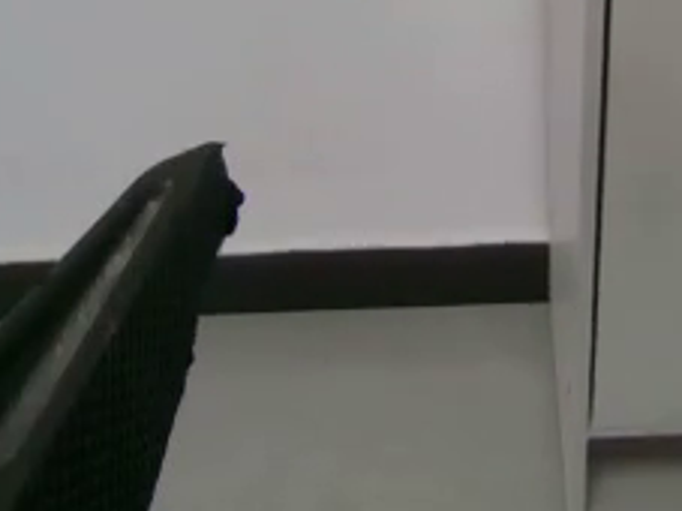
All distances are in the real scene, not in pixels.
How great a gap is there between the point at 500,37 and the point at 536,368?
304mm

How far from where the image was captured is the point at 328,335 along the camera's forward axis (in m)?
0.951

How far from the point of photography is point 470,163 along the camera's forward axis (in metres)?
0.866

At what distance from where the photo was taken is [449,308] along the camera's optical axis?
0.946 metres

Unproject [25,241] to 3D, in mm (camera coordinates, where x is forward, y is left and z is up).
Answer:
(973, 286, 14)

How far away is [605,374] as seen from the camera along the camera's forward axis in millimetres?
620

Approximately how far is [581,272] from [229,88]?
395 millimetres

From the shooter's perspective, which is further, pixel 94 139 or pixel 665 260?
pixel 94 139

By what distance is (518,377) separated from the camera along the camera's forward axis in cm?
88.4

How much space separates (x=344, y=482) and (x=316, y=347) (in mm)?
147

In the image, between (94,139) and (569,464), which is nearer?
(569,464)

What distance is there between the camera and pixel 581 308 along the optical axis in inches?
23.02

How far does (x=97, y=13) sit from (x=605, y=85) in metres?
0.479

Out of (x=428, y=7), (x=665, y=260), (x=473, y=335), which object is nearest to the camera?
(x=665, y=260)

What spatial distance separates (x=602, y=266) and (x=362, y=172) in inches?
14.21

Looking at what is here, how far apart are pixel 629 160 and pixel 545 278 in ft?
1.381

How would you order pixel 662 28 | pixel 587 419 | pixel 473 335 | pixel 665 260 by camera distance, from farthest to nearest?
1. pixel 473 335
2. pixel 587 419
3. pixel 665 260
4. pixel 662 28

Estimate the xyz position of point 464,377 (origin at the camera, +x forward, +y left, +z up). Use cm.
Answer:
(89.4, -11.4, -11.2)

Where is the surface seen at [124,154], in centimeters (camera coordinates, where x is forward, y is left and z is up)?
(89.3, 18.3, 8.8)

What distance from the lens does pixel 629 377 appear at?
62.2 cm

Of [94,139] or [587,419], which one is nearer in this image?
[587,419]

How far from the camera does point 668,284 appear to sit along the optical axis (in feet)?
1.860

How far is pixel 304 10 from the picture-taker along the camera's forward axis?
0.793 m
